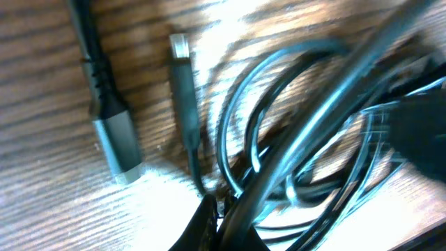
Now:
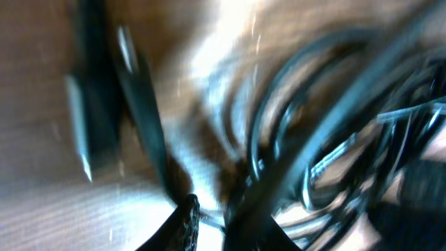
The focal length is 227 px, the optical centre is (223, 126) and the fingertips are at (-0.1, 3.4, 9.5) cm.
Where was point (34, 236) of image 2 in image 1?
[78, 232]
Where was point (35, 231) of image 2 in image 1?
[79, 228]
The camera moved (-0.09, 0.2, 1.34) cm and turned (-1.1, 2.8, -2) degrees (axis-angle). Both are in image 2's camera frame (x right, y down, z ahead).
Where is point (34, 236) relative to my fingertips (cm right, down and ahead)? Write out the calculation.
Match in image 1: (78, 232)
Lens distortion: small
Corrected for the turn = (78, 232) rotated by (1.1, -2.8, 2) degrees = (60, 225)
Shift in x = 60 - 34 = 26 px
Pixels from centre = 60 - 223 = -163 px
Depth = (focal length * move right - pixels from centre * move ahead) / shift = (227 * (-0.09) - (-163) * 1.34) / 26 = (-20.43 - (-218.42)) / 26 = 197.99 / 26 = 7.6 cm
Right of the camera = (x - centre x) * depth / focal length = (34 - 223) * 7.6 / 227 = -6.3 cm
Down from the camera = (y - centre y) * depth / focal length = (236 - 126) * 7.6 / 227 = 3.7 cm
Offset = (right, down, depth) - fingertips = (-6.3, 3.7, 7.6) - (-0.1, 3.4, 9.5) = (-6.2, 0.3, -1.9) cm
Between the fingers? no
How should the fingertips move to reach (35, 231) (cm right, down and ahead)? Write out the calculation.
Match in image 1: (79, 228)
Lens distortion: small
Corrected for the turn = (79, 228) rotated by (1.1, -2.8, 2) degrees = (61, 221)
Shift in x = 61 - 35 = 26 px
Pixels from centre = 61 - 223 = -162 px
Depth = (focal length * move right - pixels from centre * move ahead) / shift = (227 * (-0.09) - (-162) * 1.34) / 26 = (-20.43 - (-217.08)) / 26 = 196.65 / 26 = 7.6 cm
Right of the camera ~ -6.4 cm
Down from the camera ~ 3.6 cm
Offset = (right, down, depth) - fingertips = (-6.4, 3.6, 7.6) - (-0.1, 3.4, 9.5) = (-6.3, 0.2, -1.9) cm
Between the fingers? no
